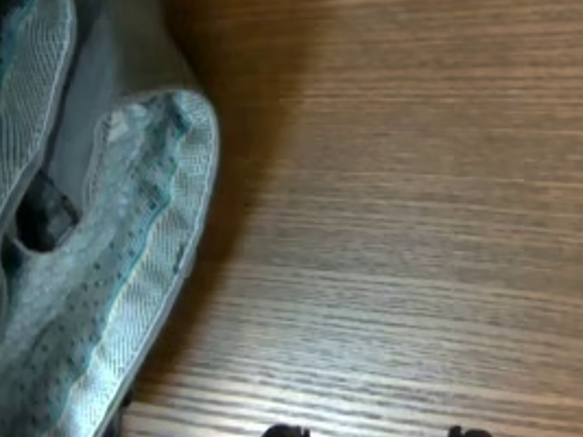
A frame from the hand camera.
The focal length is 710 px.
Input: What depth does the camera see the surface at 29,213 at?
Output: Approximately 9 inches.
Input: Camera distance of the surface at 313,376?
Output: Approximately 10 inches.
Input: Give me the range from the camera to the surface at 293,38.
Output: Approximately 9 inches.
